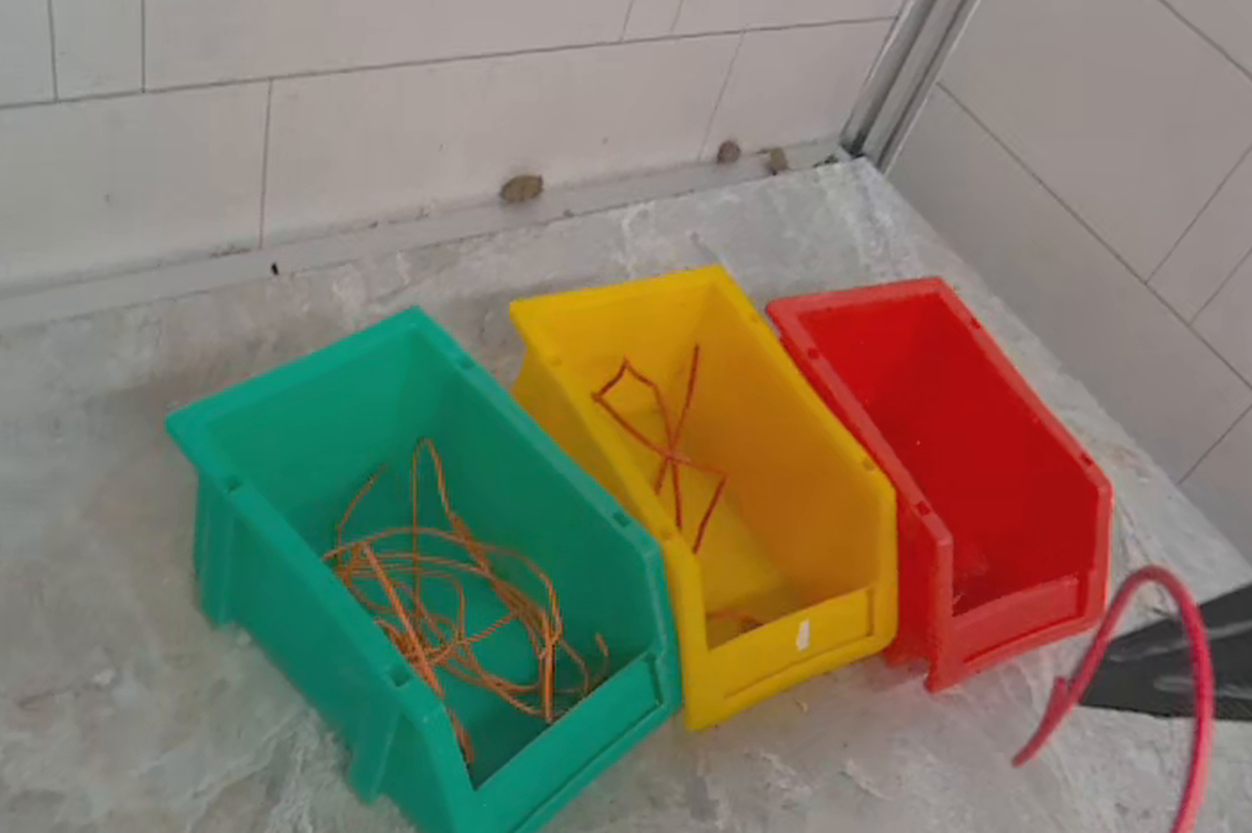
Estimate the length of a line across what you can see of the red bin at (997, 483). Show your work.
True size: about 18.2 cm
Opposite edges: (896, 282), (1026, 648)
Size in the image = sqrt((1026 - 896)^2 + (648 - 282)^2) = 388 px
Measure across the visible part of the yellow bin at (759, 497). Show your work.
True size: about 18.2 cm
Opposite edges: (622, 284), (824, 671)
Size in the image = sqrt((824 - 622)^2 + (671 - 284)^2) = 437 px
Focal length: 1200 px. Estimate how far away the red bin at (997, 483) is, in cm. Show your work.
Depth = focal length * true size / size in the image = 1200 * 18.2 / 388 = 56.3 cm
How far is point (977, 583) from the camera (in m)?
0.601
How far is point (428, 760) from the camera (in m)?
0.401
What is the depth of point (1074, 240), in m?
0.772
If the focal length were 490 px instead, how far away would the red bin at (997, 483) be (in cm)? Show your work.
Depth = focal length * true size / size in the image = 490 * 18.2 / 388 = 23.0 cm
